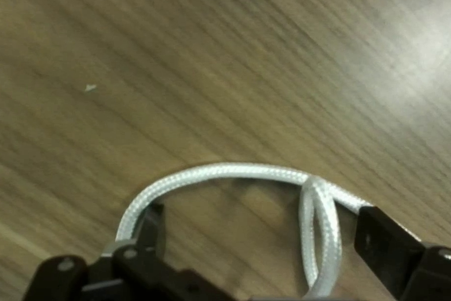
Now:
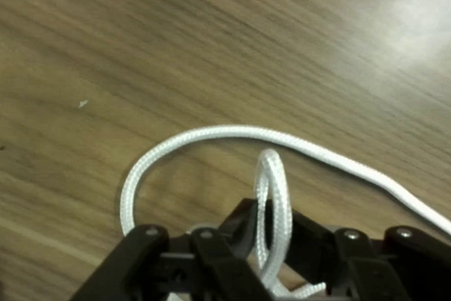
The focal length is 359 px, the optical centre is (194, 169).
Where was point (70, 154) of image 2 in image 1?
[63, 144]
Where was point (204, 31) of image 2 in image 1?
[254, 31]
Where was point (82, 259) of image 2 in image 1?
hidden
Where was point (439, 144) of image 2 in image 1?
out of view
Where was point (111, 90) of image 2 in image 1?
[127, 79]
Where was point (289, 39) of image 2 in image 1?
[350, 63]
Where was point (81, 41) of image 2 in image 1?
[103, 11]
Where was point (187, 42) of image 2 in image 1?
[231, 41]
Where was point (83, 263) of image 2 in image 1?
hidden
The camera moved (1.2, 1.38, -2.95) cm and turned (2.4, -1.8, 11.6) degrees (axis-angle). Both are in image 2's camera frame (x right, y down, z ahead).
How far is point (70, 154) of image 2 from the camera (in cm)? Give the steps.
In image 1: (63, 144)
Lens distortion: small
Corrected for the turn = (63, 144) rotated by (-2.4, 1.8, -11.6) degrees = (75, 185)
Shift in y = 185 - 154 = 31 px
Pixels from centre = 185 - 169 = 16 px
Depth = (focal length * move down - pixels from centre * move ahead) / shift = (359 * 1.38 - 16 * (-2.95)) / 31 = (495.42 - (-47.2)) / 31 = 542.62 / 31 = 17.5 cm
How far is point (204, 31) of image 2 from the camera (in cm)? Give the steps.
In image 1: (254, 31)
Lens distortion: small
Corrected for the turn = (254, 31) rotated by (-2.4, 1.8, -11.6) degrees = (237, 37)
Shift in x = 237 - 204 = 33 px
Pixels from centre = 237 - 194 = 43 px
Depth = (focal length * move right - pixels from centre * move ahead) / shift = (359 * 1.2 - 43 * (-2.95)) / 33 = (430.8 - (-126.85)) / 33 = 557.65 / 33 = 16.9 cm
